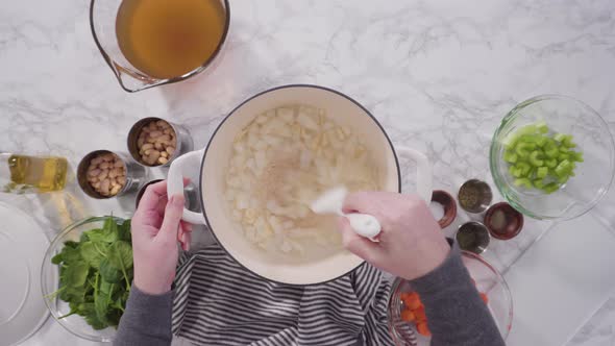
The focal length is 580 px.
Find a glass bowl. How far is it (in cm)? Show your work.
Location: (54, 282)
Edge pixels: (65, 228), (75, 335)
Size in pixels = sqrt((75 - 65)^2 + (335 - 228)^2) = 107 px
Actual size ≈ 14.9 cm
Depth = focal length * actual size / size in pixels = 580 * 14.9 / 107 = 80.8 cm
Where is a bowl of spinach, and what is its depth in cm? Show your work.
Location: (89, 276)
Edge pixels: (80, 336), (98, 217)
Size in pixels = sqrt((98 - 80)^2 + (336 - 217)^2) = 120 px
Actual size ≈ 15.9 cm
Depth = focal length * actual size / size in pixels = 580 * 15.9 / 120 = 76.8 cm
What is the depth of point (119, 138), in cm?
82.4
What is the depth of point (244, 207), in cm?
72.4
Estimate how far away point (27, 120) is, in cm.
83.6
